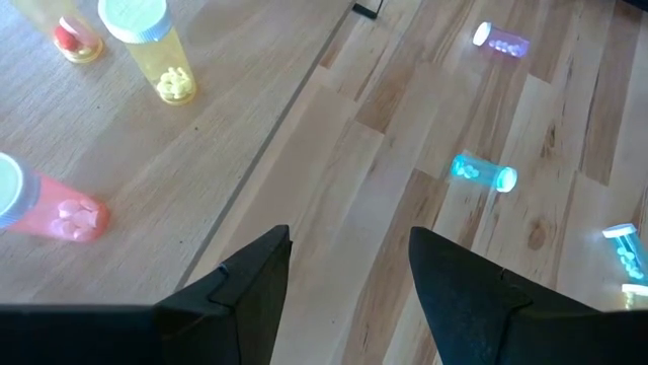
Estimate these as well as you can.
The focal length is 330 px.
I need to know whether the yellow bottle at <136, 19> is less than 70 millimetres from the hand's fingertips. (Y/N)
=> N
Tell me which way, left or right, the TCP should go for the pink bottle at <46, 209>.
=> Left
How far should I advance the hand so its fingertips are level with the pink bottle at <46, 209>? Give it in mm.
=> ~16 millimetres
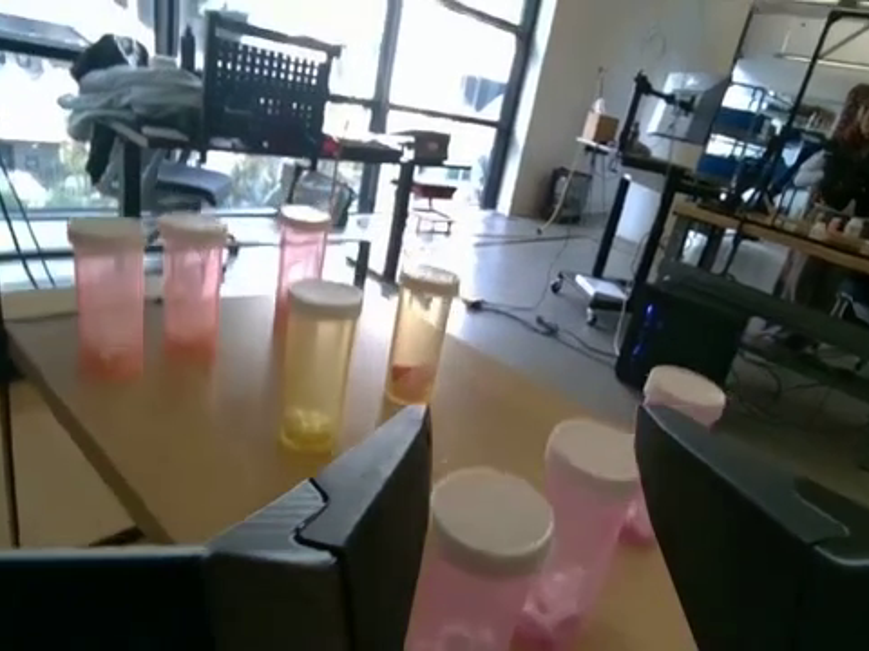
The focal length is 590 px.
I need to know whether the pink bottle at <107, 241> is less than 80 millimetres from the hand's fingertips. (Y/N)
=> N
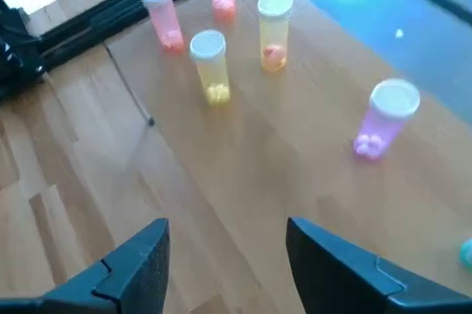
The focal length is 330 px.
I need to know whether the pink bottle at <395, 98> is less than 70 millimetres from the hand's fingertips. (Y/N)
=> N
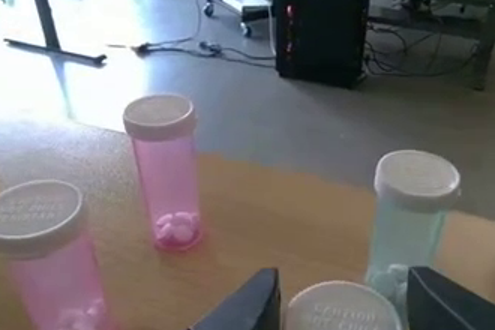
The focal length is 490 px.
I need to know whether the pink white-capped bottle at <161, 114> is less than 140 millimetres from the hand's fingertips. (Y/N)
=> Y
